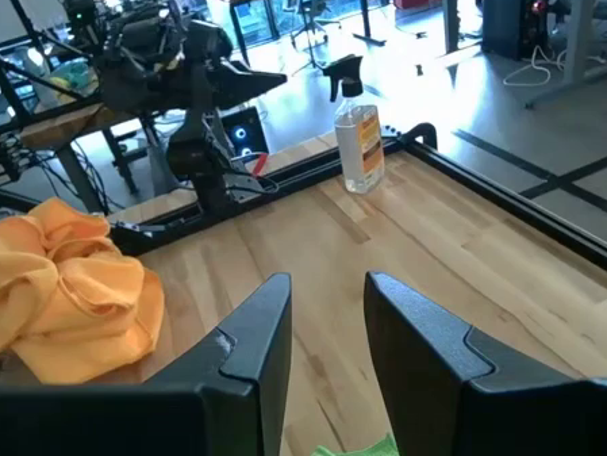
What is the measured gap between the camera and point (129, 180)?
9.625ft

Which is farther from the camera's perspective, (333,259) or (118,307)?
(333,259)

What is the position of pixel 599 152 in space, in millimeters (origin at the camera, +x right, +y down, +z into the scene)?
(1449, -371, 2157)

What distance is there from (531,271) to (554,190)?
5.621 feet

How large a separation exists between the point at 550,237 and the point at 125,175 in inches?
113.82

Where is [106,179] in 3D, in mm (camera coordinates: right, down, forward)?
(-1400, -345, 3083)

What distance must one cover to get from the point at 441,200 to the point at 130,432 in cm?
69.8

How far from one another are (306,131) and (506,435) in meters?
3.087

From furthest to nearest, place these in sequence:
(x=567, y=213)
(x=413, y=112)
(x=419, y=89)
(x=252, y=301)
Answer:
(x=419, y=89) > (x=413, y=112) > (x=567, y=213) > (x=252, y=301)

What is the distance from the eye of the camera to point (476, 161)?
2333 mm

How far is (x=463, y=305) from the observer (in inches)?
20.22

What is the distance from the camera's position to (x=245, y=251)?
0.702m

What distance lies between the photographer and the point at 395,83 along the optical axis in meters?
3.560

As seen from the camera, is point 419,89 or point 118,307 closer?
point 118,307

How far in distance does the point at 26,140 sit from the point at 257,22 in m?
3.328

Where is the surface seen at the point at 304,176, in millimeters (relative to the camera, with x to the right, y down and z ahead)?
(2, -96, 822)

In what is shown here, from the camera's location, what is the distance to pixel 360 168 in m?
0.728

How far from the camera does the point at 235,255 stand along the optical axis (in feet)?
2.298

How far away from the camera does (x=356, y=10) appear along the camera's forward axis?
4872 mm

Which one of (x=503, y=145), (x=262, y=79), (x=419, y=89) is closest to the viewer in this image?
(x=262, y=79)

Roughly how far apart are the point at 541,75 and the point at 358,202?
296.7 cm

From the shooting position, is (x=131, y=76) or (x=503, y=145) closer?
(x=131, y=76)

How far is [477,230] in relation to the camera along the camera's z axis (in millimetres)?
615
